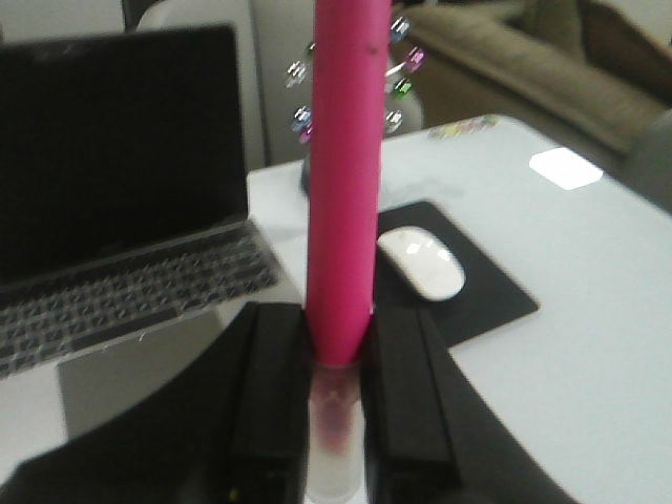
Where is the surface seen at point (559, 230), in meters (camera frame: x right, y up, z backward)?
(0.280, -0.002, -0.654)

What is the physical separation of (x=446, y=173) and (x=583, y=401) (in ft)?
1.221

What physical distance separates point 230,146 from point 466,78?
1.047 metres

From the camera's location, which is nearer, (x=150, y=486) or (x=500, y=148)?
(x=150, y=486)

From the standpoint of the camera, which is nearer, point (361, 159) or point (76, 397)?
point (361, 159)

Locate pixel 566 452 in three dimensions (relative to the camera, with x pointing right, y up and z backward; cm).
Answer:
(18.4, -17.9, -41.7)

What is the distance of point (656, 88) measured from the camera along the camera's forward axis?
117.2cm

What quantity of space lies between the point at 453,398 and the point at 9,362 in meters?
0.461

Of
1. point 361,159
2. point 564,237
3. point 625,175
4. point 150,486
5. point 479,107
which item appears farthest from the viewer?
point 479,107

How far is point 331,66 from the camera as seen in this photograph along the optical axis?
9.0 cm

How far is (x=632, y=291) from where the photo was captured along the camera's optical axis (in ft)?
1.882

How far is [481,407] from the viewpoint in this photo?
82mm

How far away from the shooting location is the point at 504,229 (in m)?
0.648

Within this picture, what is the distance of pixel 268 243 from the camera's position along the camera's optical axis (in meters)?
0.577

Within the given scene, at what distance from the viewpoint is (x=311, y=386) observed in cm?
10.9

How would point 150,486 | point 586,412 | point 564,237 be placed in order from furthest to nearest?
1. point 564,237
2. point 586,412
3. point 150,486

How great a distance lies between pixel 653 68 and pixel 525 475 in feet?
4.457

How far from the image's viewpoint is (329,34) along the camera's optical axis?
0.089 m

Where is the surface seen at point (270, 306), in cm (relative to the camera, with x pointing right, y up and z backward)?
(-1.5, -1.7, -11.4)

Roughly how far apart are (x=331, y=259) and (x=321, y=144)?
0.023m

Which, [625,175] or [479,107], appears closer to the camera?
[625,175]

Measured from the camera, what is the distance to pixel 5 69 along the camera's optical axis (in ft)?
1.419
